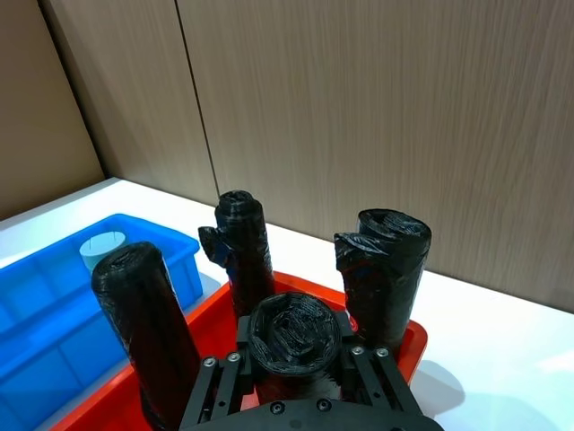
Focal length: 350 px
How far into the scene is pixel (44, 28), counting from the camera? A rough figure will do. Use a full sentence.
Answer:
The distance from the camera to pixel (44, 28) is 71 centimetres.
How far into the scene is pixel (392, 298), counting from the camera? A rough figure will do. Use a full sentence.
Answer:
The distance from the camera to pixel (392, 298) is 22 centimetres.
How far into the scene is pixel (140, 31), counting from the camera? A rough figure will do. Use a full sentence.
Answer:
The distance from the camera to pixel (140, 31) is 56 centimetres.
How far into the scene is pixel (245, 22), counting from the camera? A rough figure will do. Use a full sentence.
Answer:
The distance from the camera to pixel (245, 22) is 43 centimetres.
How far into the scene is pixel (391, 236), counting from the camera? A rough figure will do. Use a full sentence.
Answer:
The distance from the camera to pixel (391, 236) is 21 centimetres.
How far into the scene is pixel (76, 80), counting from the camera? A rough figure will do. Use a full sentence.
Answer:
The distance from the camera to pixel (76, 80) is 76 centimetres.
